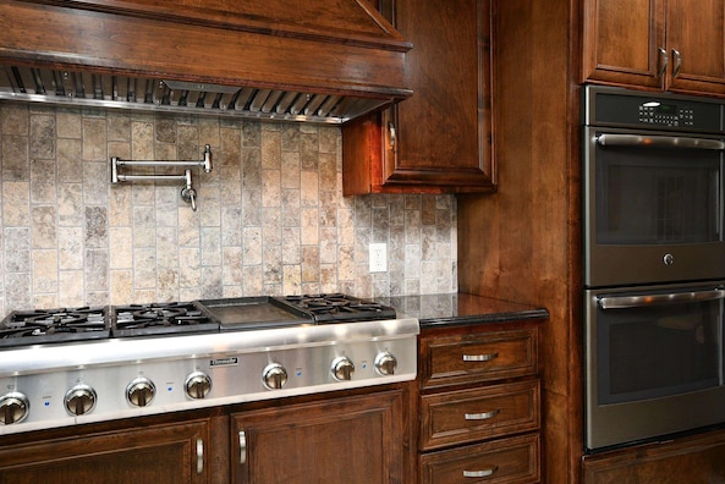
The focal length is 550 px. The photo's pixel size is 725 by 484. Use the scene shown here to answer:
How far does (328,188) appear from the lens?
2306 mm

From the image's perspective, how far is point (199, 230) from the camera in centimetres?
209

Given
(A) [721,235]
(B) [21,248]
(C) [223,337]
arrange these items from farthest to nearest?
1. (A) [721,235]
2. (B) [21,248]
3. (C) [223,337]

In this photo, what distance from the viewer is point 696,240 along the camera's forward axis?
7.05ft

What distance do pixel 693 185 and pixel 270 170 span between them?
1627 mm

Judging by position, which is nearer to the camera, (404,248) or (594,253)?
(594,253)

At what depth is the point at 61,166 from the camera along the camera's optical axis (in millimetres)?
1907

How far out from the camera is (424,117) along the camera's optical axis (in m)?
2.13

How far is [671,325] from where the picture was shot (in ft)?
6.85

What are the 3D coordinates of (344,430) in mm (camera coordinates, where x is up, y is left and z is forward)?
(-576, 56, 1688)

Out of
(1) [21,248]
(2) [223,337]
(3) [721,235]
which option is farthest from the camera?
(3) [721,235]

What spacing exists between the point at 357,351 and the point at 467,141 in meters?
1.01

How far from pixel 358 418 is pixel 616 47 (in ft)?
5.12

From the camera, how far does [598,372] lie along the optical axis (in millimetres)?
1960

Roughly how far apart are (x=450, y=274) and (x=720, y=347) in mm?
1093

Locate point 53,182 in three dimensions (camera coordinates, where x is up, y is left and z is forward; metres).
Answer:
(0.20, 1.07, 1.90)

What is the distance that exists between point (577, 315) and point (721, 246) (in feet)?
2.36

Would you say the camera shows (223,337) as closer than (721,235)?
Yes

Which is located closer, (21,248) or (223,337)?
(223,337)

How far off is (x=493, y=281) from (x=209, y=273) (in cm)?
115

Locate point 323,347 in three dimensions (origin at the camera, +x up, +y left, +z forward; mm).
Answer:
(-313, 116, 1638)

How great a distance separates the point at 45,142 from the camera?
6.19 ft

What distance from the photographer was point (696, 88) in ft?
7.00
